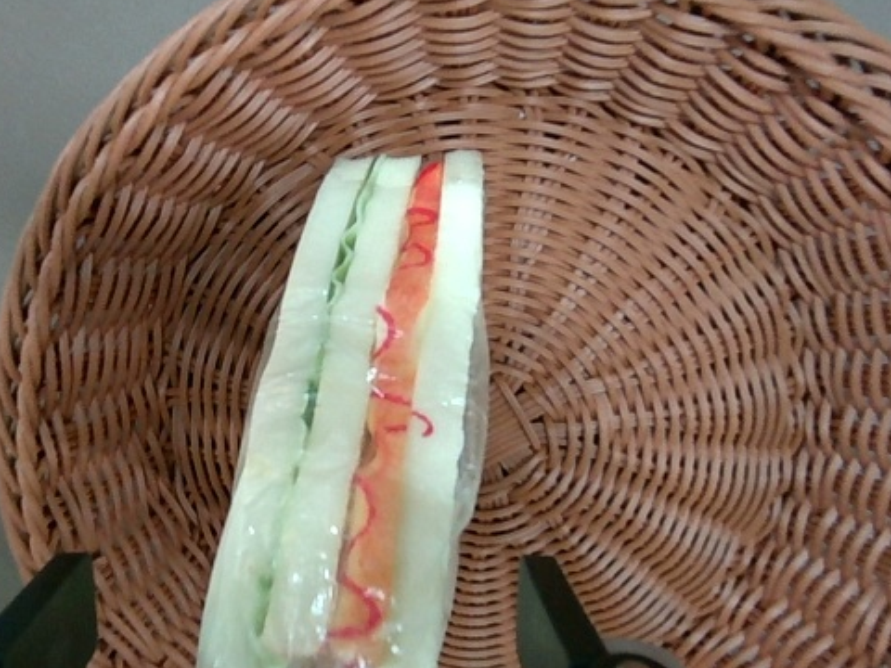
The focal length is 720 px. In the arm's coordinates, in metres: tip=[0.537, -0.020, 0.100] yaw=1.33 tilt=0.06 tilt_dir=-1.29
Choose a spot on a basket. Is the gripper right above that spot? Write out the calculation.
Basket: pixel (721, 164)
Where the gripper would land: (311, 566)
Error right in the picture ~ 0.118 m
Error up in the picture ~ 0.091 m
Picture right, in the arm's axes = (cos(yaw), sin(yaw)) = (cos(1.33), sin(1.33)) = (0.238, 0.971)
Picture up, in the arm's axes = (-sin(yaw), cos(yaw)) = (-0.971, 0.238)
Move = error right * picture right + error up * picture up = 0.118 * (0.238, 0.971) + 0.091 * (-0.971, 0.238) = (-0.060, 0.136) m
Target = tip + move = (0.537, -0.020) + (-0.060, 0.136) = (0.477, 0.116) m
Length of the move = sqrt((-0.060)**2 + 0.136**2) = 0.149 m
Lined up (within 0.02 m)? 0.149 >= 0.02, so no
